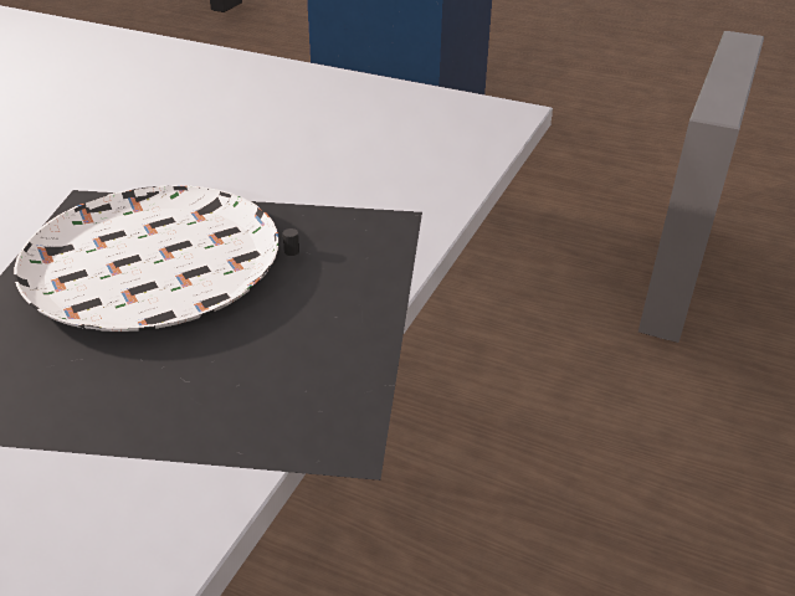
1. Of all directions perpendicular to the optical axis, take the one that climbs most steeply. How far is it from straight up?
approximately 37 degrees
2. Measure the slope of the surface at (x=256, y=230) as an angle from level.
approximately 25 degrees
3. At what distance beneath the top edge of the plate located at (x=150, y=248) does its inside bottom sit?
approximately 1.6 centimeters
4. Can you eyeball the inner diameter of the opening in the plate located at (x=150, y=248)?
approximately 25.5 centimeters
